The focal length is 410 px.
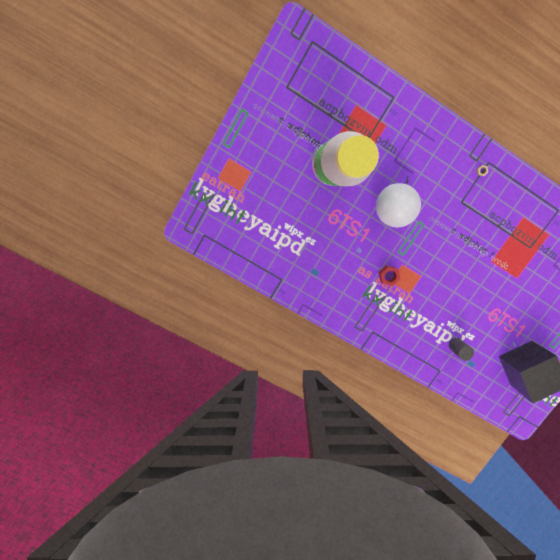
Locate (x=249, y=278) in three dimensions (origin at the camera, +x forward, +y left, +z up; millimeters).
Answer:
(437, 33, 2)

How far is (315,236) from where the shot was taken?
42.8 cm

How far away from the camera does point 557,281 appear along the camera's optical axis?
448 mm

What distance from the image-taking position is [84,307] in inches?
37.72

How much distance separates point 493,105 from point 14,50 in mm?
466

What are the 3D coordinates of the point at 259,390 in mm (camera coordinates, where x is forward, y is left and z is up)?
(1047, 53, -285)

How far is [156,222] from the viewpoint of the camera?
1.386ft

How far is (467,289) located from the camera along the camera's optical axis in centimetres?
44.7

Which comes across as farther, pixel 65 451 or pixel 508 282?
pixel 65 451

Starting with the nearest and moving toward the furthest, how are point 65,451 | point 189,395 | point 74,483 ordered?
point 74,483 → point 65,451 → point 189,395

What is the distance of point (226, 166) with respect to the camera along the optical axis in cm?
40.9

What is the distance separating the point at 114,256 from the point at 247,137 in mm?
187

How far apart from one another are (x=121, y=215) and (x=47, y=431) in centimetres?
37.5

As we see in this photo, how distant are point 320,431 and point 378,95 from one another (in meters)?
0.383

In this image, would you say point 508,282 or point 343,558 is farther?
point 508,282

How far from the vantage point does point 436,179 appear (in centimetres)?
41.8

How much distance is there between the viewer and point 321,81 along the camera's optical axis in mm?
393
